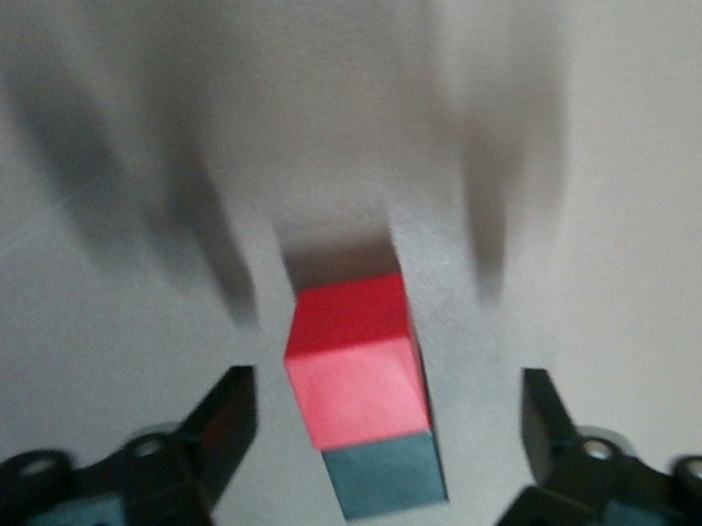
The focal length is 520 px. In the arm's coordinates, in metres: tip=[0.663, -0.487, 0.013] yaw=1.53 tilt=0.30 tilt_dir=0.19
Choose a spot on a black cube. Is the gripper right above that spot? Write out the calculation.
Black cube: at (385, 478)
Going straight down, the gripper lands at: (389, 406)
Gap right in the picture ≈ -0.002 m
Gap up in the picture ≈ -0.007 m
Picture right, in the arm's axes = (cos(yaw), sin(yaw)) = (cos(1.53), sin(1.53)) = (0.041, 0.999)
Picture up, in the arm's axes = (-sin(yaw), cos(yaw)) = (-0.999, 0.041)
Move = gap right · picture right + gap up · picture up = -0.002 · (0.041, 0.999) + (-0.007) · (-0.999, 0.041) = (0.007, -0.002) m
Target = tip + move = (0.663, -0.487) + (0.007, -0.002) = (0.670, -0.489) m
Distance to move = √(0.007² + (-0.002)²) = 0.007 m
Lined up (within 0.02 m)? 0.007 < 0.02, so yes
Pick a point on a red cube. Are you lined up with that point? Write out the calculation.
Red cube: at (353, 353)
Going straight down, the gripper lands at: (389, 406)
Gap right in the picture ≈ -0.008 m
Gap up in the picture ≈ 0.037 m
Picture right, in the arm's axes = (cos(yaw), sin(yaw)) = (cos(1.53), sin(1.53)) = (0.041, 0.999)
Picture up, in the arm's axes = (-sin(yaw), cos(yaw)) = (-0.999, 0.041)
Move = gap right · picture right + gap up · picture up = -0.008 · (0.041, 0.999) + 0.037 · (-0.999, 0.041) = (-0.037, -0.006) m
Target = tip + move = (0.663, -0.487) + (-0.037, -0.006) = (0.626, -0.493) m
Distance to move = √((-0.037)² + (-0.006)²) = 0.037 m
Lined up (within 0.02 m)? 0.037 ≥ 0.02, so no
